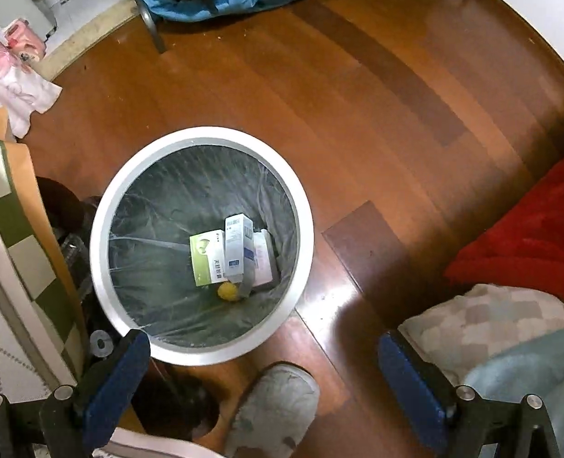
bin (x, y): <115, 216>
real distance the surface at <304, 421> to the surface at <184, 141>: 46.3 centimeters
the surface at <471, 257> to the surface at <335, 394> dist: 34.5 centimeters
